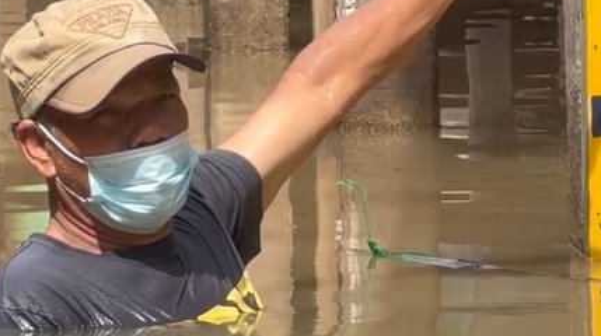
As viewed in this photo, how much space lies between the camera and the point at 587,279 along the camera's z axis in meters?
5.95

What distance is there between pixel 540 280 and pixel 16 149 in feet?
9.38

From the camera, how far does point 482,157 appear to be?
8.14 meters

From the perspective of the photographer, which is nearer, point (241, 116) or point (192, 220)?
point (192, 220)

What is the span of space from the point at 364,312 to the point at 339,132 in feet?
10.0

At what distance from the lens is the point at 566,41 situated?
6220 millimetres

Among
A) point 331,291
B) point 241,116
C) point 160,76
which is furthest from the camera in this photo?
point 241,116

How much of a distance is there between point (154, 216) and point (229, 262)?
387mm

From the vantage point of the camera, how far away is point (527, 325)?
18.0ft

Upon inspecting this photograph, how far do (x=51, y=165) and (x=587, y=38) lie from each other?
187cm

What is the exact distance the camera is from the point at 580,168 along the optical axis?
6.11m

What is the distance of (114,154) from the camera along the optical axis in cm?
454

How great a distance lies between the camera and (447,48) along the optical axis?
36.4ft

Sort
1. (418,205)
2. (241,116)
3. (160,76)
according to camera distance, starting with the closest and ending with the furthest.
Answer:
(160,76) < (418,205) < (241,116)

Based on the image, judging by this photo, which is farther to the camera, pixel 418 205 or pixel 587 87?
pixel 418 205

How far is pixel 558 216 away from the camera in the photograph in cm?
698

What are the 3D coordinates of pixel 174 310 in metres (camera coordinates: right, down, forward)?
(-0.26, 0.30, 4.90)

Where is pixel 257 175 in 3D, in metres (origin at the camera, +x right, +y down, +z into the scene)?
(-0.09, 0.02, 4.95)

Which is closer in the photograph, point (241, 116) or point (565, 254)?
point (565, 254)

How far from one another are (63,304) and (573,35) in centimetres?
190

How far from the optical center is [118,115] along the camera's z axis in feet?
15.0

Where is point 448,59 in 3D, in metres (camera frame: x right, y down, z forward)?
(0.68, -0.49, 10.73)

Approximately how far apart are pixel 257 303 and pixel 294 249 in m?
1.42
